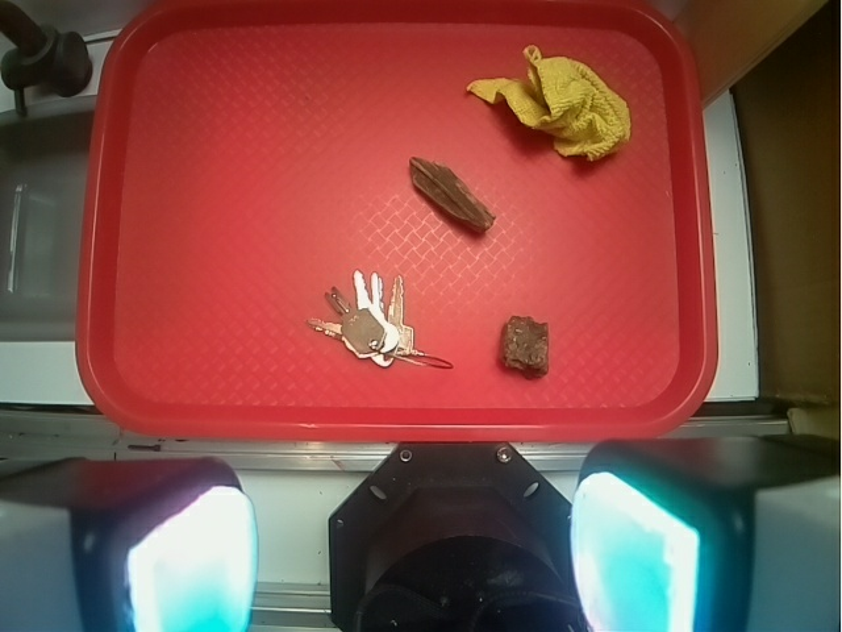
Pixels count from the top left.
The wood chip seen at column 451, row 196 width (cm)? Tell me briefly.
2.2 cm, roughly.

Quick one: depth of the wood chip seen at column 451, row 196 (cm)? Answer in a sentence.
The camera is 26.3 cm from the wood chip seen at column 451, row 196.

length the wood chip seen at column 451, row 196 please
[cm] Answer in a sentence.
It's 6.4 cm long.

